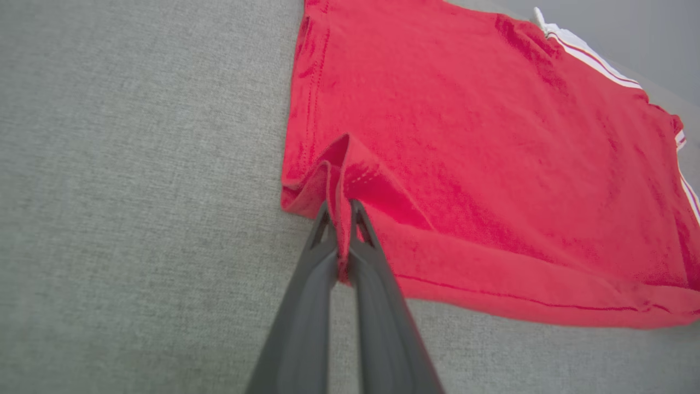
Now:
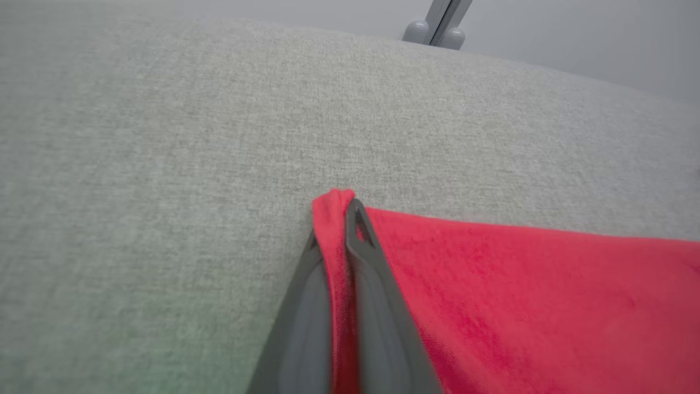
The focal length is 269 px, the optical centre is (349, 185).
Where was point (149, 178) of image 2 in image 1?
out of view
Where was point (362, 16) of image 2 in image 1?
out of view
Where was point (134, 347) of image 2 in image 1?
[222, 40]
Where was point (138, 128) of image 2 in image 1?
out of view
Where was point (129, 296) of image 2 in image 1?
[219, 24]
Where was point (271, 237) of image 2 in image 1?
[283, 18]
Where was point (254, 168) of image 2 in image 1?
out of view
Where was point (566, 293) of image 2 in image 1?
[425, 71]
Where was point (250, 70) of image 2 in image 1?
out of view
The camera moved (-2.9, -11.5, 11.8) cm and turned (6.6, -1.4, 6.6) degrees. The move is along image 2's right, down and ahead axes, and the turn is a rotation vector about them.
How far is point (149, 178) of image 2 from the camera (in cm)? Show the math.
Same point in image 1: out of view, so can't triangulate
Depth: about 10.2 cm
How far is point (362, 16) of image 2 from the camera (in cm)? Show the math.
Same point in image 1: out of view, so can't triangulate
Depth: about 45.3 cm
